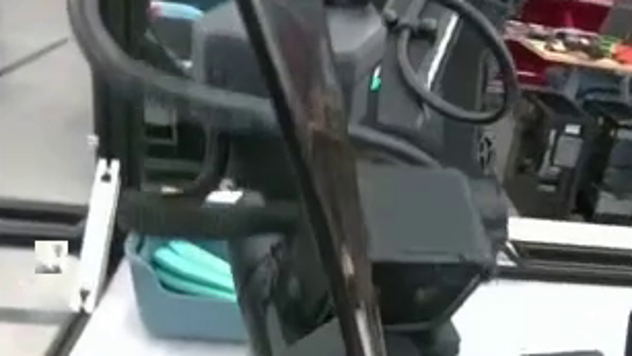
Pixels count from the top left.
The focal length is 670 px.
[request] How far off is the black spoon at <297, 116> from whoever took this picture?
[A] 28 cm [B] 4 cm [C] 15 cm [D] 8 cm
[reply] [D]
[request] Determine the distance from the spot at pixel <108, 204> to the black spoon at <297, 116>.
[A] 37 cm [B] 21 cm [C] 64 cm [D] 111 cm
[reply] [C]
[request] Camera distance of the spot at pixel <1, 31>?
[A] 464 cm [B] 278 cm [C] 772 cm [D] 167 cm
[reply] [A]
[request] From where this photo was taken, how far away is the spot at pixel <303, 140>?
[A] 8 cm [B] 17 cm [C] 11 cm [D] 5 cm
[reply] [A]
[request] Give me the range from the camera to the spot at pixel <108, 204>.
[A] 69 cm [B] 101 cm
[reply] [A]
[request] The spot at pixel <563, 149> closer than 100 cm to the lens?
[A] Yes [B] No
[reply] [B]
